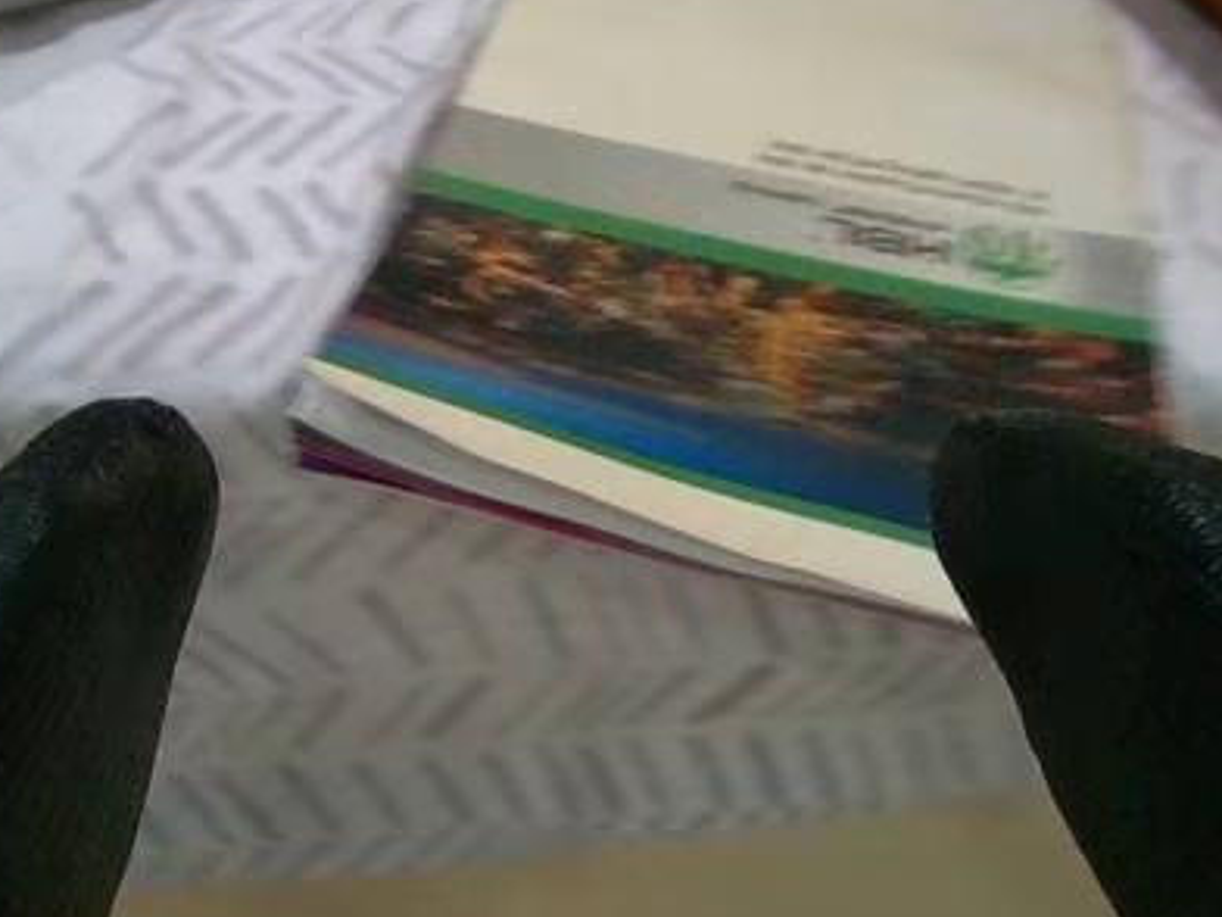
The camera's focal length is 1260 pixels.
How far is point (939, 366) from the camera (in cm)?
31.0
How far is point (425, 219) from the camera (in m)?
0.336
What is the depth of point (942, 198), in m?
0.356
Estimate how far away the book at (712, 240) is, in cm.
33.0
